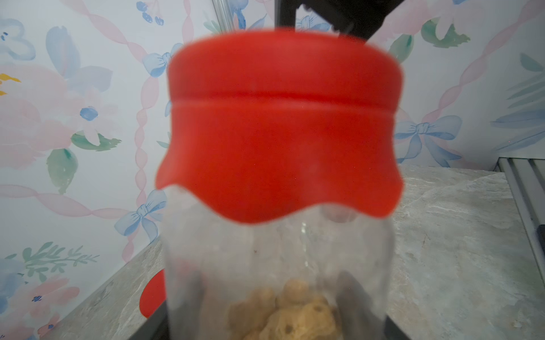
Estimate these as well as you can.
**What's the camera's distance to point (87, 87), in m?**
roughly 0.42 meters

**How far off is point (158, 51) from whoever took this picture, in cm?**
roughly 52 centimeters

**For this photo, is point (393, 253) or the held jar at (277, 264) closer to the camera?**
the held jar at (277, 264)

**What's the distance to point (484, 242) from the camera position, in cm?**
roughly 31 centimeters

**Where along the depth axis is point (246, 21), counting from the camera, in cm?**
roughly 63 centimeters

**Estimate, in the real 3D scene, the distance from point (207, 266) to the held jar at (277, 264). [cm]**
roughly 3 centimeters

